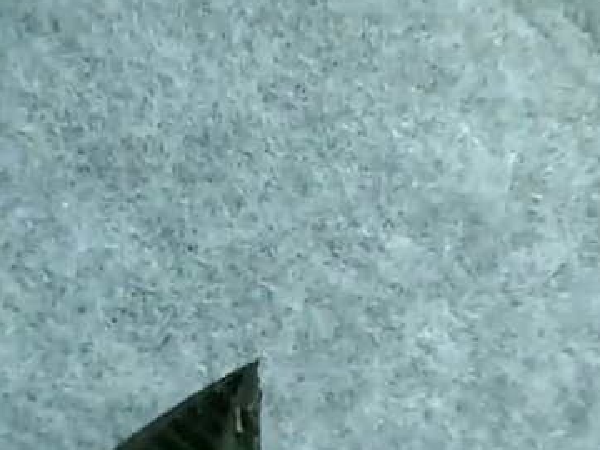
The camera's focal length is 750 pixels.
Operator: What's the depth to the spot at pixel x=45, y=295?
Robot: 132 mm.
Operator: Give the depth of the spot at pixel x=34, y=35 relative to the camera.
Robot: 132 mm.
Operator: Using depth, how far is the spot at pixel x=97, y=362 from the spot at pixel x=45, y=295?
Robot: 15 mm.
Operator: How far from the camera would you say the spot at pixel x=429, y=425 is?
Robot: 133 mm.
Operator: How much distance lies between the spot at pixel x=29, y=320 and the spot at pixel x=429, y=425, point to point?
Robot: 73 mm.
